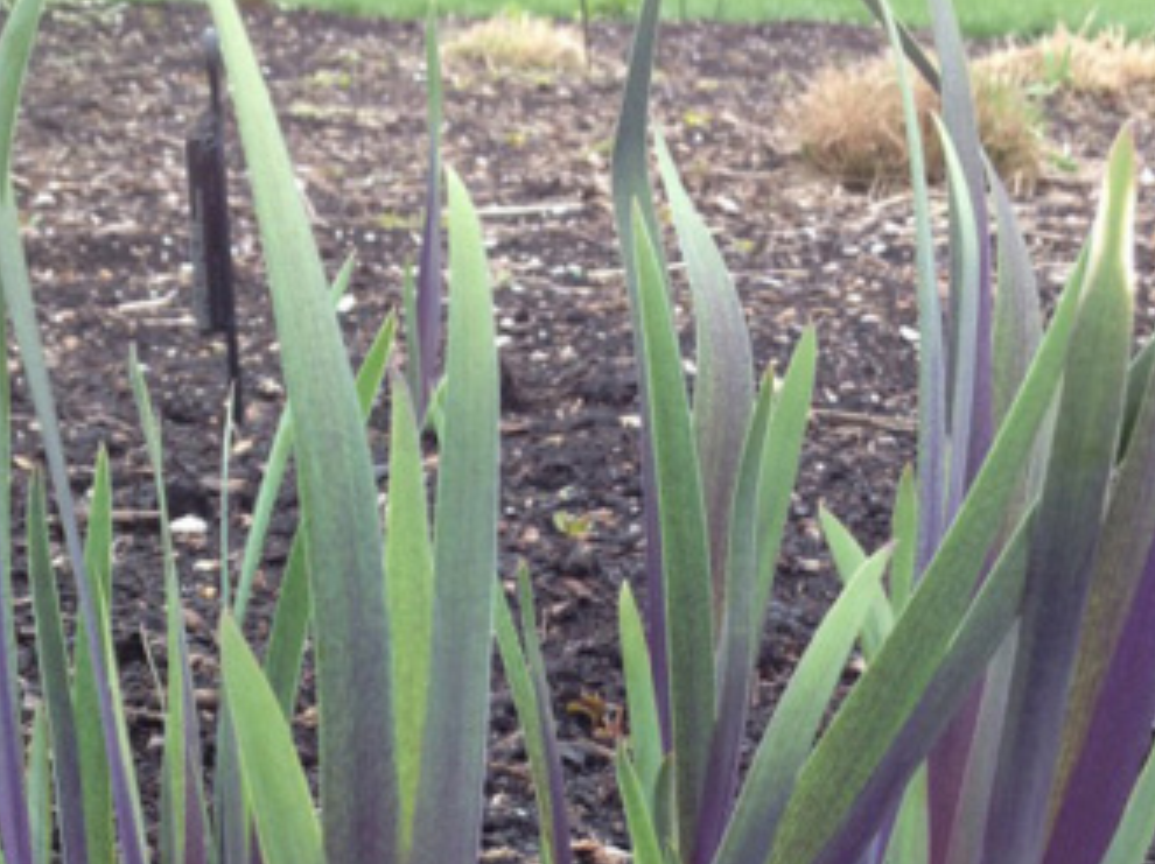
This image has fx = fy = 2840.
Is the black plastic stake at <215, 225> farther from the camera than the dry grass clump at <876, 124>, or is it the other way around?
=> the dry grass clump
